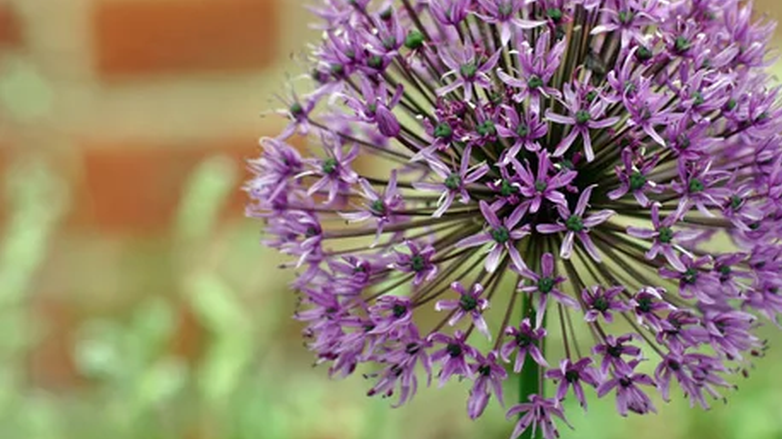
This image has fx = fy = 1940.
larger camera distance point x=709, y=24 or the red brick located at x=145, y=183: red brick located at x=145, y=183
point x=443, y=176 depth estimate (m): 1.2
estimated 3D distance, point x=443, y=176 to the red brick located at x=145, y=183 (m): 0.8
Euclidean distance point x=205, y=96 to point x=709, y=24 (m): 0.8
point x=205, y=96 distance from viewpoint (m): 2.0
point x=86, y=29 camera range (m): 2.0
